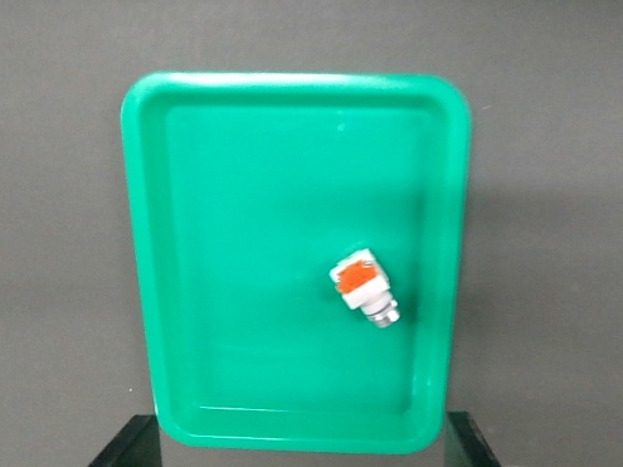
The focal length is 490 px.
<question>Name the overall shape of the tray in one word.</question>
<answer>Rectangular</answer>
<question>Give the depth of the spot at (110, 74) relative to the camera. Give it in mm. No need to be exact. Return JSON.</question>
<answer>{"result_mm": 398}</answer>
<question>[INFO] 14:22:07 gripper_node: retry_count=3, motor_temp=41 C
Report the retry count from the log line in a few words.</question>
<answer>3 retries</answer>
<question>So how far away from us is the green tray @ (155, 268) in this picture? Give it in mm. No need to be exact. Return JSON.</question>
<answer>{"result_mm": 412}</answer>
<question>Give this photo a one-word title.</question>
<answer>Tray</answer>
<question>Would the spot at (59, 309) be farther from the viewpoint than the whitish block @ (361, 286)? Return JSON.</question>
<answer>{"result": true}</answer>
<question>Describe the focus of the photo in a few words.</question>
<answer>Slightly soft</answer>
<question>For the log: distance between the whitish block @ (361, 286) and the spot at (110, 74)? Give it in mm. No need to be exact. Return JSON.</question>
<answer>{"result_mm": 261}</answer>
